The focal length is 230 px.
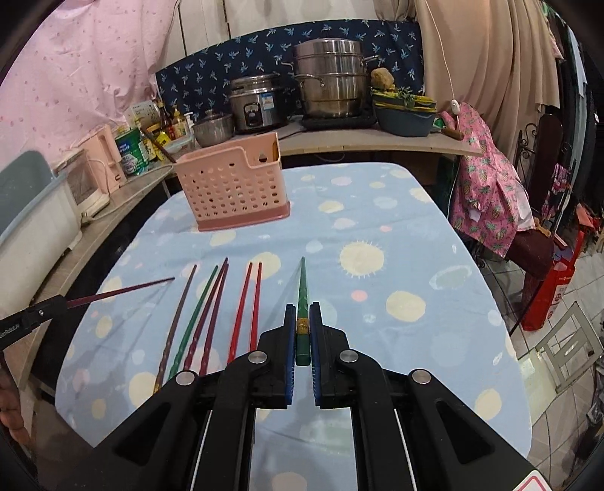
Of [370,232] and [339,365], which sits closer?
[339,365]

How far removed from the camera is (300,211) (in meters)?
0.42

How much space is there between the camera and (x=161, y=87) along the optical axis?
2.953ft

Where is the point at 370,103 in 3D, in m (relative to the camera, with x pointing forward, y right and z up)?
(0.782, 0.272, 0.610)

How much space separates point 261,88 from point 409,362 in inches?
39.22

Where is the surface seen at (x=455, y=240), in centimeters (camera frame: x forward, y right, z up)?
(31.1, 23.8, 2.1)

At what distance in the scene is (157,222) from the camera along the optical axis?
49.7 centimetres

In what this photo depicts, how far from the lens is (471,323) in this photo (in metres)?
0.21

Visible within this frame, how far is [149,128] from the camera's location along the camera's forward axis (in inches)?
34.79

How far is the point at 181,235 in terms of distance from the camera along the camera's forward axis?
43.0 centimetres

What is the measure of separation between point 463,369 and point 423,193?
0.36 meters

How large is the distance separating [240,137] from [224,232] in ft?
2.19

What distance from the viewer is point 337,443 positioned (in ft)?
0.49

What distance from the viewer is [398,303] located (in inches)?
9.86

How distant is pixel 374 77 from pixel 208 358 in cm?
104.6

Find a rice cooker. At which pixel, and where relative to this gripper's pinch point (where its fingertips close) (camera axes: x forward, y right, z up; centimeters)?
(257,105), offset (66.4, -18.8, 63.3)

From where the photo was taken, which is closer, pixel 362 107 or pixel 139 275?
pixel 139 275

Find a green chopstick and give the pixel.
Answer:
[302, 287]

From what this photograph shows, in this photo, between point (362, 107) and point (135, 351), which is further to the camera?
point (362, 107)
